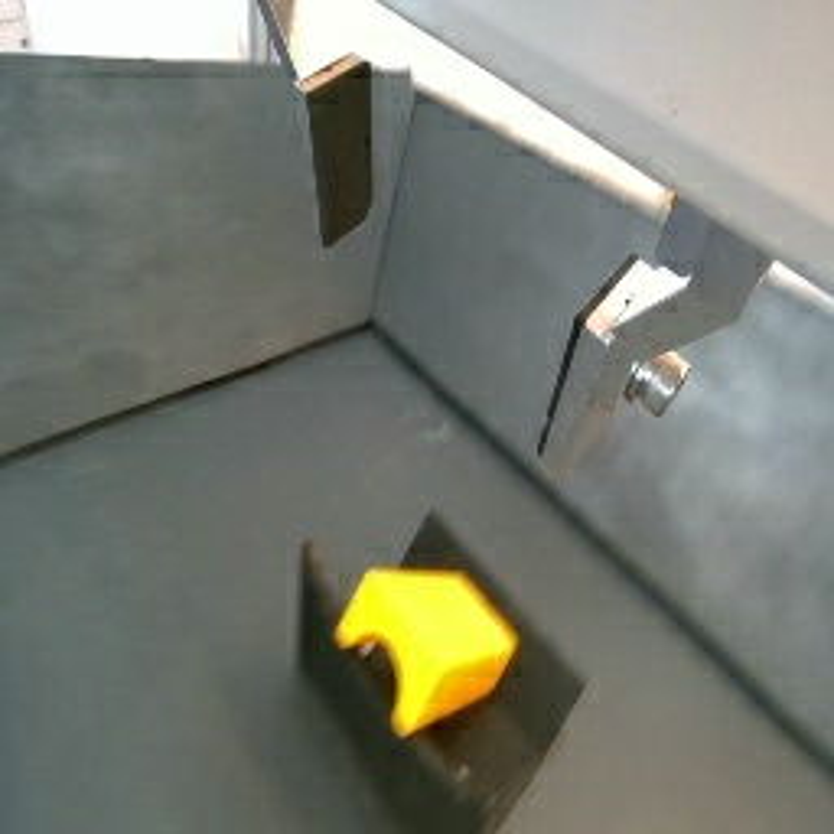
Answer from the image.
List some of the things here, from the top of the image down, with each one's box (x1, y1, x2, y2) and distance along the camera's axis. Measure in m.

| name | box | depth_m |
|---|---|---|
| black metal bracket | [300, 515, 583, 834] | 0.263 |
| yellow toy block | [336, 567, 518, 736] | 0.223 |

